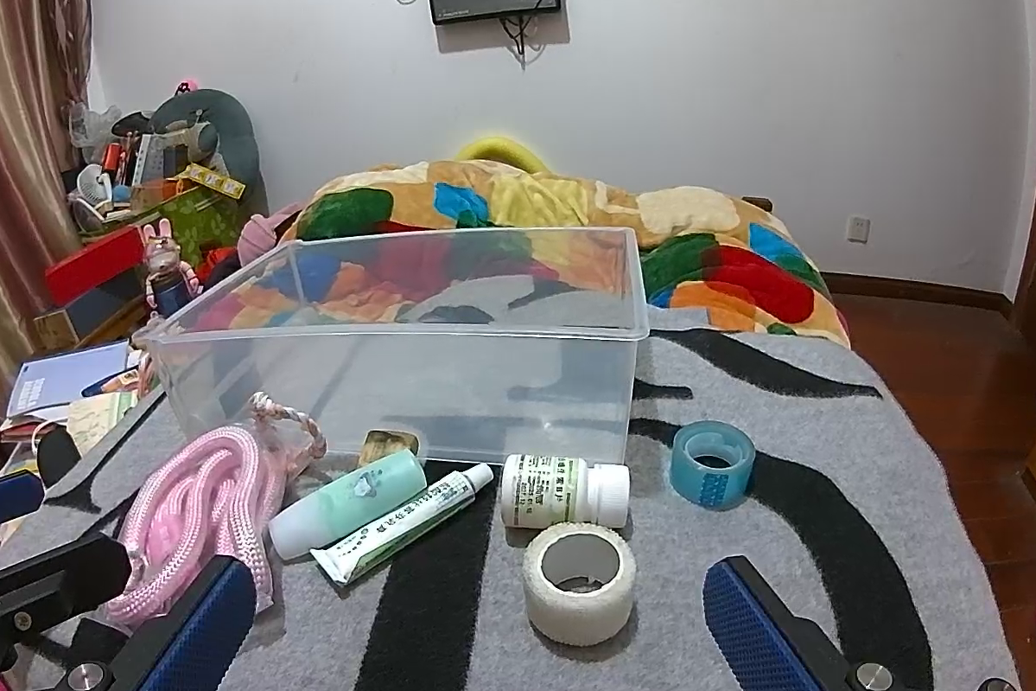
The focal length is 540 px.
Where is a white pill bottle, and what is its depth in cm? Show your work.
Position in the image: (542, 489)
Edge pixels: (500, 490), (628, 497)
Apparent size = sqrt((628 - 500)**2 + (497 - 490)**2) = 128 px
True size ~ 5.0 cm
Distance from the camera = focal length * true size / apparent size = 540 * 5.0 / 128 = 21.1 cm
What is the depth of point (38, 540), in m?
0.23
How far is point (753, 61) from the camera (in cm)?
125.5
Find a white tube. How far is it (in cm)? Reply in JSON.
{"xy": [441, 501], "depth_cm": 22.0}
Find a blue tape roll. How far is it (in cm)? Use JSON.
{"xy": [705, 485], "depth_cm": 21.2}
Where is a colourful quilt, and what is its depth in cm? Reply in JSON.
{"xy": [715, 251], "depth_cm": 67.6}
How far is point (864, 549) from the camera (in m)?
0.17
